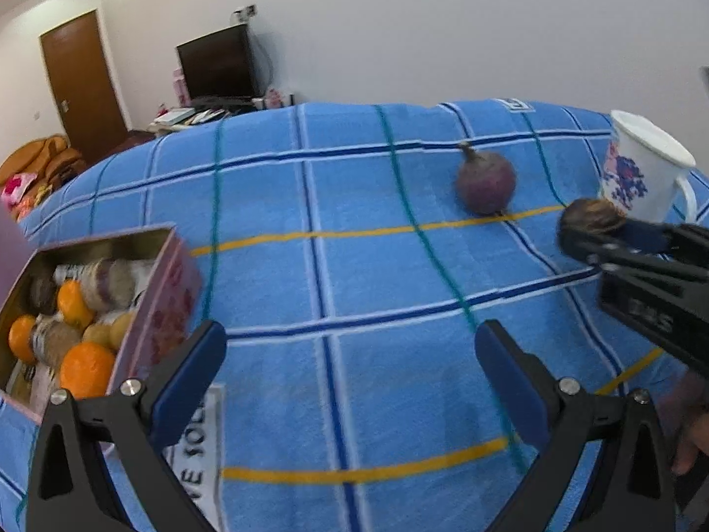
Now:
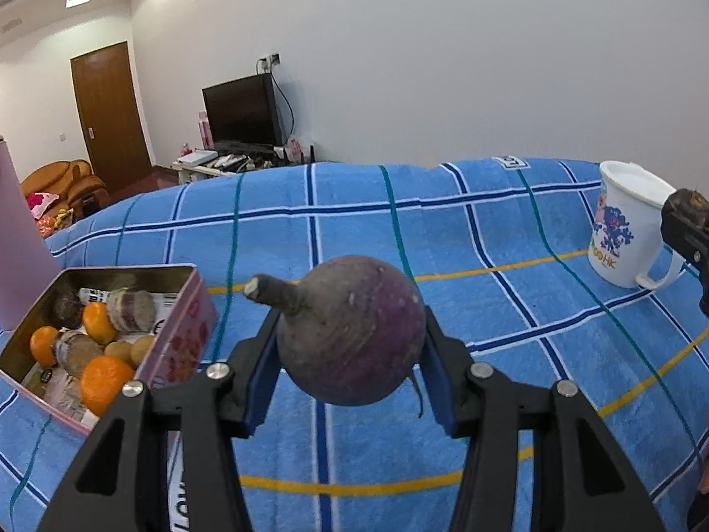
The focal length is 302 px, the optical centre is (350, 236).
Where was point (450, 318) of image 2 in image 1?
[466, 266]
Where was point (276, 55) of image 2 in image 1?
[252, 7]
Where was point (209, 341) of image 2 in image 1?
[195, 311]
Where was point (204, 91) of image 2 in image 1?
[179, 48]
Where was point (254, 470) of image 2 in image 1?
[266, 462]
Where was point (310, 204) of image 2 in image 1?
[300, 148]
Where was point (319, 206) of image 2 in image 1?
[310, 150]
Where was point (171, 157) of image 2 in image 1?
[147, 119]
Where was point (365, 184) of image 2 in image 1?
[360, 124]
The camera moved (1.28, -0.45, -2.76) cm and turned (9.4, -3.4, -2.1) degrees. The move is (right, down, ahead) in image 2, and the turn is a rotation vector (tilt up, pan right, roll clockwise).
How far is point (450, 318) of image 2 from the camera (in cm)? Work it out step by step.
In image 1: (466, 266)
Lens distortion: small
Without the rotation = (466, 266) rotated by (-9.4, 3.4, 2.1) degrees = (489, 324)
Disparity in x = 489 - 450 = 39 px
Pixels from centre = 489 - 350 = 139 px
Depth = (focal length * move right - pixels from centre * move ahead) / disparity = (302 * 1.28 - 139 * (-2.76)) / 39 = (386.56 - (-383.64)) / 39 = 770.2 / 39 = 19.7 cm
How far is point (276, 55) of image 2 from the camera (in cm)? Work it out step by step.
In image 1: (252, 7)
Lens distortion: too large to triangulate
Depth by eye ≈ 151.1 cm
